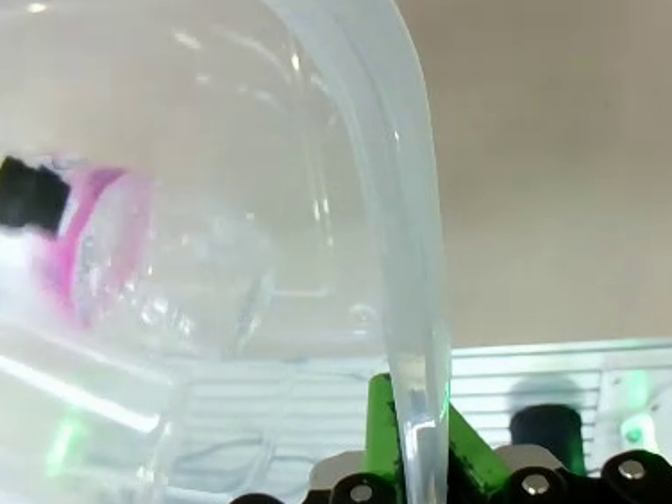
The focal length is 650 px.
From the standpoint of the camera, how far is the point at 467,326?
37.9 cm

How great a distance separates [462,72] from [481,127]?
0.098 ft

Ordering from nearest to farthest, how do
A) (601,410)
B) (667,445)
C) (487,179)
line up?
(487,179) → (667,445) → (601,410)

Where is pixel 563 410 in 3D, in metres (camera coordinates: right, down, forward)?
(0.235, 0.164, 0.630)

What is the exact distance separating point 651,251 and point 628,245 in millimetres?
15

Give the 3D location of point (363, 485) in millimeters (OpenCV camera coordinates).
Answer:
(4, 40, 107)

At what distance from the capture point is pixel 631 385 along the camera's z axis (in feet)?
1.933

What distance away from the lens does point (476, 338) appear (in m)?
0.385

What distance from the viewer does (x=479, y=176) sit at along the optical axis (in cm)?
31.3

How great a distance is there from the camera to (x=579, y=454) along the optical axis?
1.990ft

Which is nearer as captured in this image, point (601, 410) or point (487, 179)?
point (487, 179)

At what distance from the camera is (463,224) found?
33.4cm

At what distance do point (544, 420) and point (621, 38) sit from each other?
1.540ft

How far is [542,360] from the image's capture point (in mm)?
594

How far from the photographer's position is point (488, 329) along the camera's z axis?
1.244ft

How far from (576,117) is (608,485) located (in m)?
0.222

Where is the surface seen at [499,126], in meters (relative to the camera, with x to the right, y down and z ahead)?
(0.076, -0.060, 0.294)

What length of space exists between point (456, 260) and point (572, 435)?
0.369 m

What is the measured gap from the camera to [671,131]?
0.279 m

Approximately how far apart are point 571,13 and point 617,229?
0.402 ft

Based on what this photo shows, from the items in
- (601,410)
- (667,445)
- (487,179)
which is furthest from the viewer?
(601,410)
